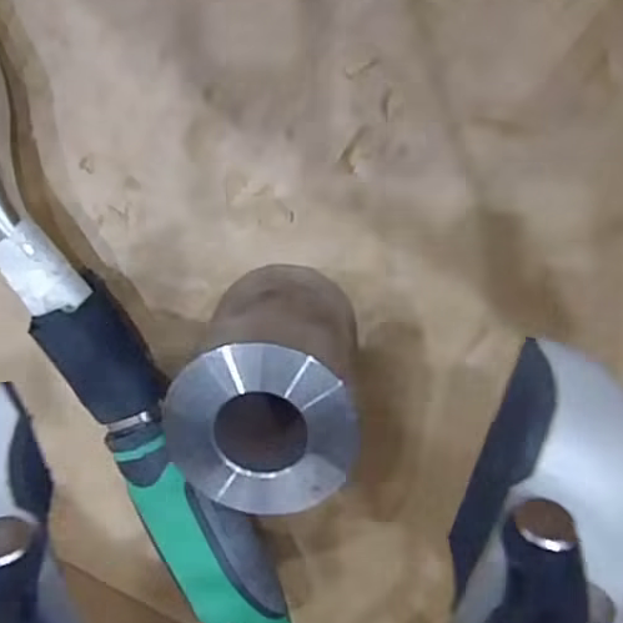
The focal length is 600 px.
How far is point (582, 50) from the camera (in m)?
0.13
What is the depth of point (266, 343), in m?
0.11
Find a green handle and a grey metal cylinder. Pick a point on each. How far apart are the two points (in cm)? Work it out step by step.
Green handle: pixel (209, 546), depth: about 17.0 cm
Grey metal cylinder: pixel (259, 417), depth: about 12.6 cm
Offset across the image: about 4.5 cm
Depth offset = 17.0 - 12.6 = 4.4 cm
Straight-line distance = sqrt(offset across the image^2 + depth offset^2) = sqrt(4.5^2 + 4.4^2) = 6.3 cm
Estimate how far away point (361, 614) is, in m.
0.20
